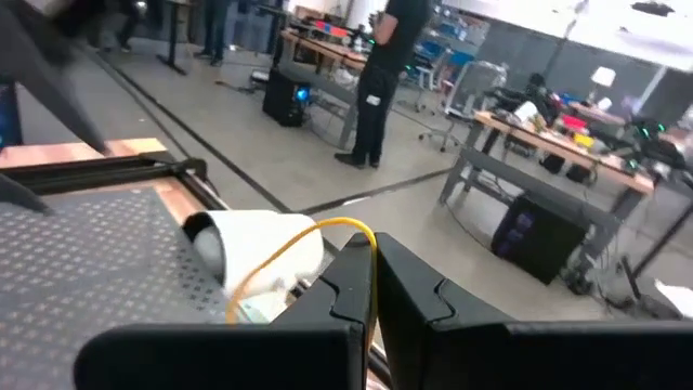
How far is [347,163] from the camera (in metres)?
3.385

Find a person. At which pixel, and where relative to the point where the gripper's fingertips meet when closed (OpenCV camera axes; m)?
(381,75), offset (0.287, -0.986, 2.765)

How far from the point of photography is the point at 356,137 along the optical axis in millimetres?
3279

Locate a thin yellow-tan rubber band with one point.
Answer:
(314, 225)

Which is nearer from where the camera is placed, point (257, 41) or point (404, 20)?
point (404, 20)

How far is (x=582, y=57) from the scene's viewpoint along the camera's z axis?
4.044 m

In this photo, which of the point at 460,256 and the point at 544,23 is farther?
the point at 544,23

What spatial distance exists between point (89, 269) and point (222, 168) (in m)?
2.405

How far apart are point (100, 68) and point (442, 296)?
14.934 ft

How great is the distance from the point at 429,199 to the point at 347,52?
5.621 feet

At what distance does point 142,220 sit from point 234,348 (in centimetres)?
42.2

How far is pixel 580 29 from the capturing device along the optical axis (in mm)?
3968

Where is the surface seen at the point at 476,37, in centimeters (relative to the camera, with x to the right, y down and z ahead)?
(180.8, -214.5, 479.7)

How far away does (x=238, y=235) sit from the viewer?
0.372 metres

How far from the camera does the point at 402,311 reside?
0.075 meters

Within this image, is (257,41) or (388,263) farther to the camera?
(257,41)

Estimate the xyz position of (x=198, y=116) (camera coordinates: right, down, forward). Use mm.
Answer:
(-1377, -724, 3289)

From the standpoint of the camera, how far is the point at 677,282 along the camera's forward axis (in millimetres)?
2877

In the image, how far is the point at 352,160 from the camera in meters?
3.387
